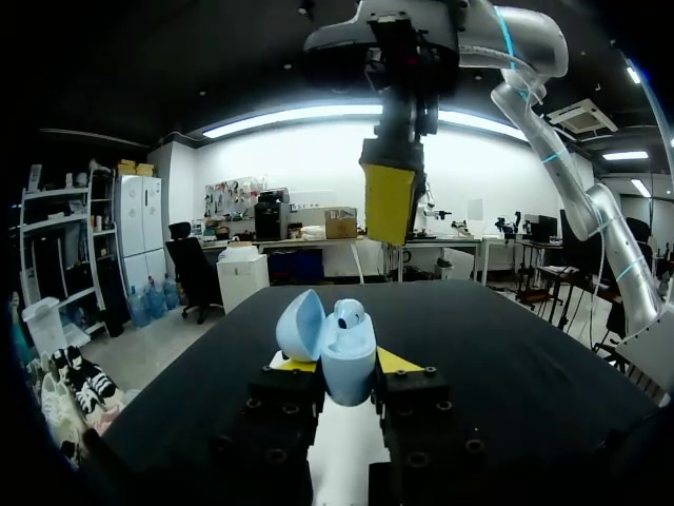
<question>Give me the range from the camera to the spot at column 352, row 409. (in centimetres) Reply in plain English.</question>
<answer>The camera is separated from the spot at column 352, row 409 by 19.4 cm.</answer>
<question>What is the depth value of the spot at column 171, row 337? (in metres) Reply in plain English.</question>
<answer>The spot at column 171, row 337 is at a depth of 1.569 m.</answer>
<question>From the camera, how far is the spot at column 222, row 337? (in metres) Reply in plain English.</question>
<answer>The distance from the camera to the spot at column 222, row 337 is 0.348 m.</answer>
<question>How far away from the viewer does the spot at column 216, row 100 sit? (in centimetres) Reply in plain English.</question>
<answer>The camera is separated from the spot at column 216, row 100 by 191.1 cm.</answer>
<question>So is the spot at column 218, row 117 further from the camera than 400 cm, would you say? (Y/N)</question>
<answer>N</answer>
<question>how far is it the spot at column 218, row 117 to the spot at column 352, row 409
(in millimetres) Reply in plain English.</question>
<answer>The estimated distance from the spot at column 352, row 409 to the spot at column 218, row 117 is 3731 mm.</answer>
